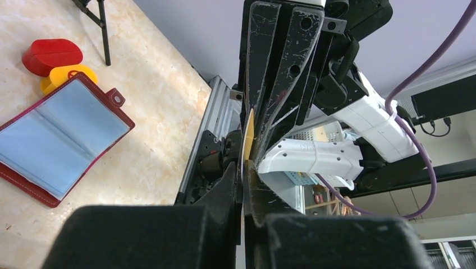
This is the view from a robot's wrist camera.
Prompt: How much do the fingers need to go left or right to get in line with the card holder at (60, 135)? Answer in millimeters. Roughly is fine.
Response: left 239

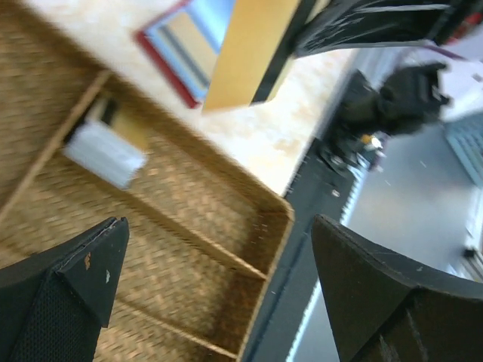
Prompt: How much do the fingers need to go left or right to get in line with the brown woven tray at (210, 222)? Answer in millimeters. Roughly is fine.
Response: left 8

